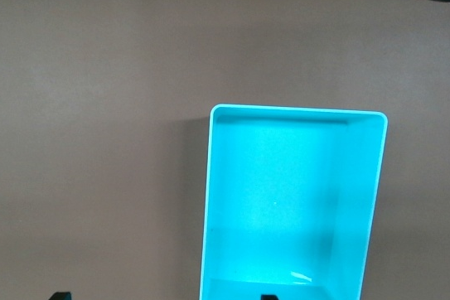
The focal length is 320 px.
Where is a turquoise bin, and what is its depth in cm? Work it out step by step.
Pixel: (293, 172)
Opposite edges: (205, 209), (372, 218)
Apparent size = √((372 - 205)² + (218 - 209)²) = 167 px
Actual size ≈ 25.9 cm
Depth = focal length × actual size / apparent size = 320 × 25.9 / 167 = 49.6 cm
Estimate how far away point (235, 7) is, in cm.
50.6
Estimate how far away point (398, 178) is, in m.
0.537
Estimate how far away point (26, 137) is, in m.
0.564
